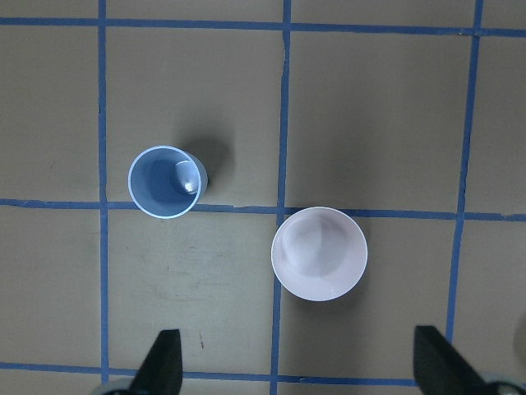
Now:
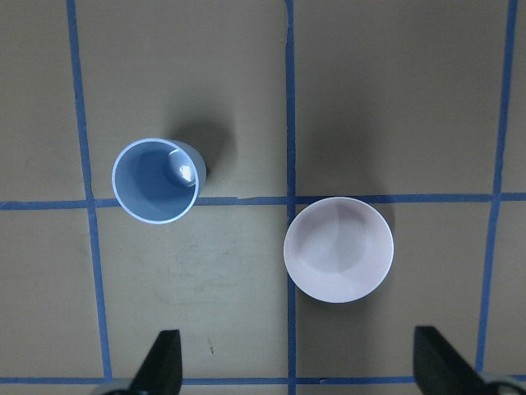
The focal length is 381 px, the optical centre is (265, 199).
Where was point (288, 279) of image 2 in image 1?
[275, 280]
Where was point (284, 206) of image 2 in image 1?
[274, 215]
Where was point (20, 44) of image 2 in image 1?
[55, 65]
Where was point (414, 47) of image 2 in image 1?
[390, 84]
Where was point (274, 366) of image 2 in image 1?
[258, 363]
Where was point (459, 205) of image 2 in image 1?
[427, 221]
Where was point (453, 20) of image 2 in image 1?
[423, 64]
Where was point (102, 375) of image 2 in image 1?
[99, 365]
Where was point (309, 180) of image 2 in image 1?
[297, 193]
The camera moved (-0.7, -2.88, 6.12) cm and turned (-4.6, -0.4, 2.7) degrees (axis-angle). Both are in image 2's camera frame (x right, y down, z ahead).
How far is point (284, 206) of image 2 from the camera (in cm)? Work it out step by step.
In image 1: (274, 215)
Lens distortion: small
Without the rotation = (274, 215) rotated by (4.6, 0.4, -2.7) degrees = (277, 184)
Disparity in y = 184 − 206 = -22 px
Pixels from centre = 184 − 199 = -15 px
Depth = (focal length × move down − pixels from centre × move ahead) ÷ disparity = (381 × (-2.88) − (-15) × 6.12) ÷ (-22) = (-1097.28 − (-91.8)) ÷ (-22) = -1005.48 ÷ (-22) = 45.7 cm
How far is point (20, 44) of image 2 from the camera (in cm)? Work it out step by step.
In image 1: (55, 65)
Lens distortion: small
Without the rotation = (55, 65) rotated by (4.6, 0.4, -2.7) degrees = (45, 41)
Disparity in x = 45 − 20 = 25 px
Pixels from centre = 45 − 265 = -220 px
Depth = (focal length × move right − pixels from centre × move ahead) ÷ disparity = (381 × (-0.7) − (-220) × 6.12) ÷ 25 = (-266.7 − (-1346.4)) ÷ 25 = 1079.7 ÷ 25 = 43.2 cm
